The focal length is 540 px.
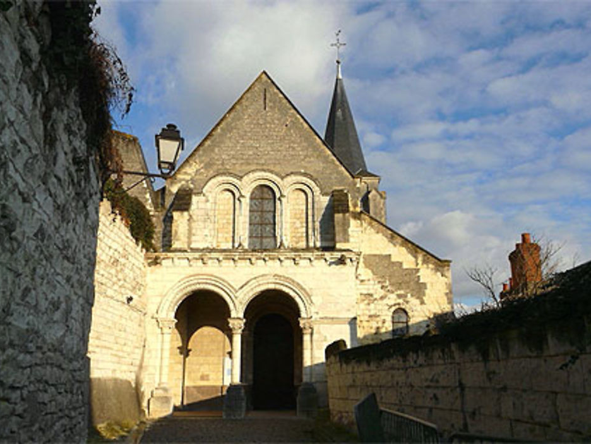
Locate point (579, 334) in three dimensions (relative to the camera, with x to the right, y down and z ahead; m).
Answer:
(2.18, 0.86, 4.12)

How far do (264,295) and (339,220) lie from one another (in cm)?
334

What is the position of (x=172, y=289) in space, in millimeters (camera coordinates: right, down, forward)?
(-3537, 1927, 15555)

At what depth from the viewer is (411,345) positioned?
8314mm

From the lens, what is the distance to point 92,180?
685 centimetres

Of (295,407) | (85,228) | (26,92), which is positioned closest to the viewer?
(26,92)

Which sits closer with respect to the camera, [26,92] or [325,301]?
[26,92]

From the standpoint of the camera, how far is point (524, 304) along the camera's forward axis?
5.28m

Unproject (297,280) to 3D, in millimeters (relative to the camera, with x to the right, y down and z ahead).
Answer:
(46, 1686, 15626)

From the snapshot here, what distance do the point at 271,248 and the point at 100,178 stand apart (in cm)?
1005

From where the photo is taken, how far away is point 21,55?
13.8 ft

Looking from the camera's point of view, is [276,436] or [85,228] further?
[276,436]

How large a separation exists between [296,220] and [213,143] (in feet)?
13.1

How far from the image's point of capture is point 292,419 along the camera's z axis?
46.3 ft

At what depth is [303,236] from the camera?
59.3ft

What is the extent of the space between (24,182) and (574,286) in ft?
15.7

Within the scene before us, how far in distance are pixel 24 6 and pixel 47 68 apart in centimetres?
70

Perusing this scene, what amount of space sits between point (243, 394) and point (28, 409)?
10.7 m

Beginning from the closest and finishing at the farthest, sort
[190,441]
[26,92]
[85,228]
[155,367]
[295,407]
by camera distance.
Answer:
[26,92] → [85,228] → [190,441] → [155,367] → [295,407]

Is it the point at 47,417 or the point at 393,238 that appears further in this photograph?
the point at 393,238

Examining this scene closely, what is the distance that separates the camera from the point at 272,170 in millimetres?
18512

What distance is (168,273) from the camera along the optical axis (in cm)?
1569

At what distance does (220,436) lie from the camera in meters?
11.6
